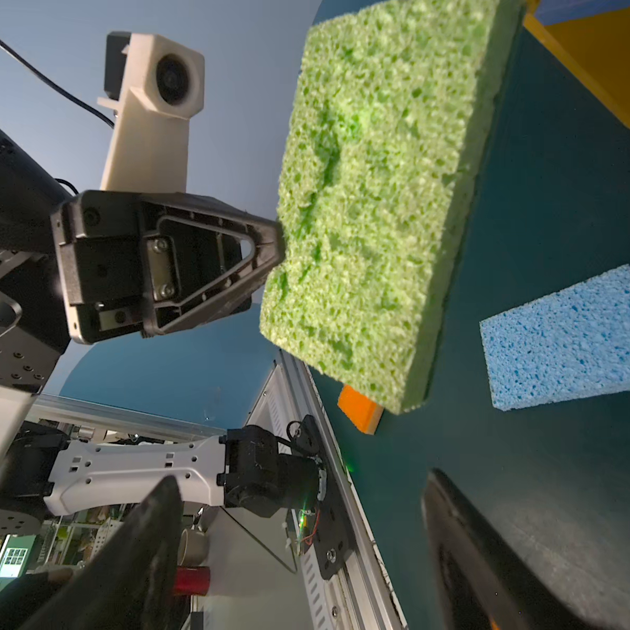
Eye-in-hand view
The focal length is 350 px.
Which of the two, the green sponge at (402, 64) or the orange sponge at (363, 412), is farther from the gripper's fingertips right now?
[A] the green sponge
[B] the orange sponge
[B]

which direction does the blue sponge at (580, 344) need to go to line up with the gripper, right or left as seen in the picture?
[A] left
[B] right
[A]

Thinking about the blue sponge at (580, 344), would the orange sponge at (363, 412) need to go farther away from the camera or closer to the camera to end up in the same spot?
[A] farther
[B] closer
[B]

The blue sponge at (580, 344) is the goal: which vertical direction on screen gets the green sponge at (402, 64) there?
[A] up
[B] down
[B]

